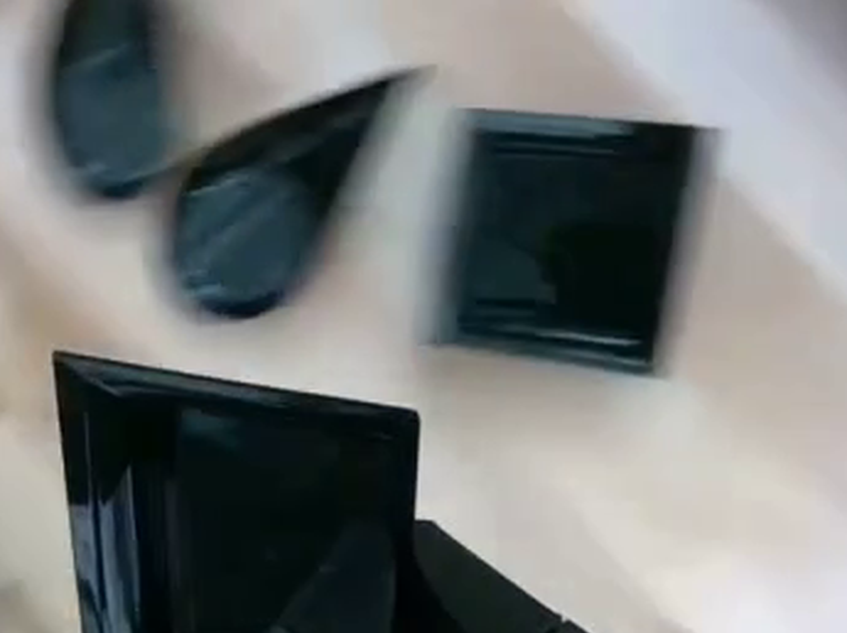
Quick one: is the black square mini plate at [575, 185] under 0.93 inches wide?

Nope

